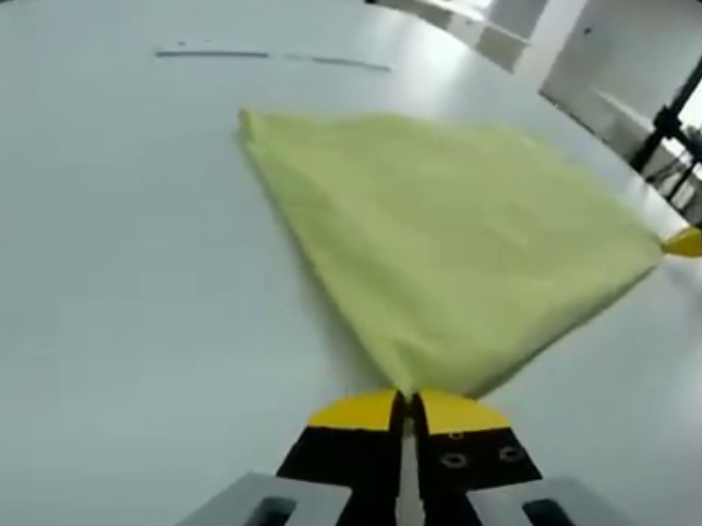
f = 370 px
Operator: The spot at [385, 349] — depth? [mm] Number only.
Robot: 137
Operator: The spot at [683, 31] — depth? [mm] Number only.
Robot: 2303
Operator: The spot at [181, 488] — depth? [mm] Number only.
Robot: 90
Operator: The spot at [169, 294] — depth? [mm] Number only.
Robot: 136
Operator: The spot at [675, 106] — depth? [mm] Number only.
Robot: 524
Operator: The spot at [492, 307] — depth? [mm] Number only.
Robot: 165
